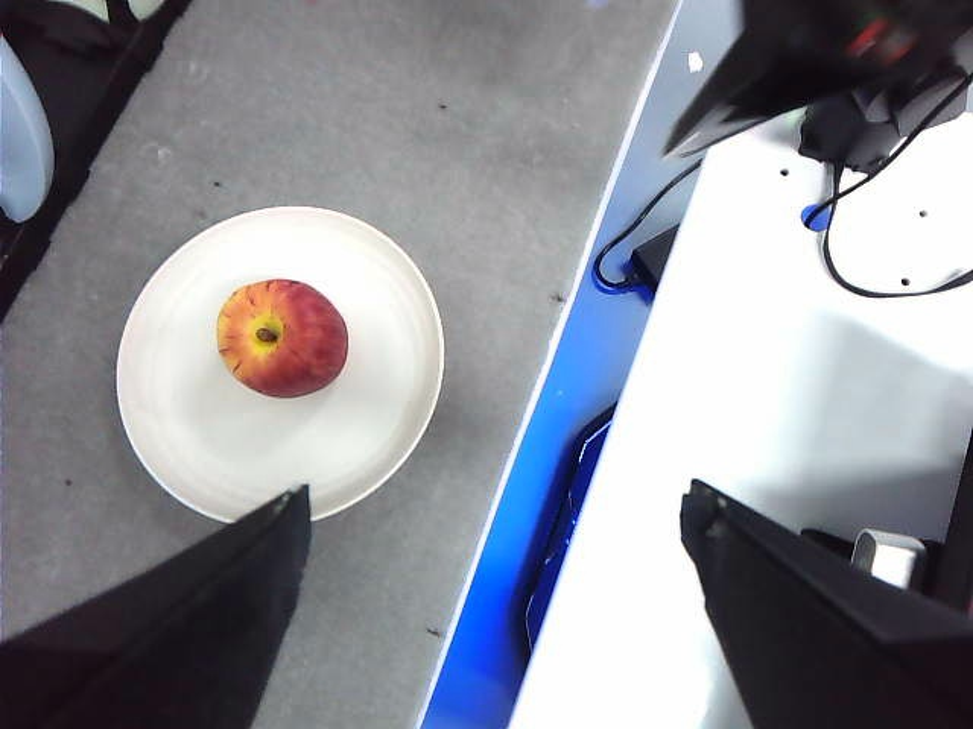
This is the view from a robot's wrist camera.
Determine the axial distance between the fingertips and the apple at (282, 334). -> 0.250 m
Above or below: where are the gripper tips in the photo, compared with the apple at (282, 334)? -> below
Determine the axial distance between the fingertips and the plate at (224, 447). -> 0.268 m
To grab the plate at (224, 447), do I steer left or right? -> left
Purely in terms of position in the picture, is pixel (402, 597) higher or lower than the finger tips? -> lower
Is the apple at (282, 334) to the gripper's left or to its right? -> left
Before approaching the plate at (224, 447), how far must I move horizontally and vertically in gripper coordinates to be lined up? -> left by 0.169 m; down by 0.125 m
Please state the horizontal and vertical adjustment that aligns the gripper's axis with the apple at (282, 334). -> left by 0.120 m; down by 0.046 m
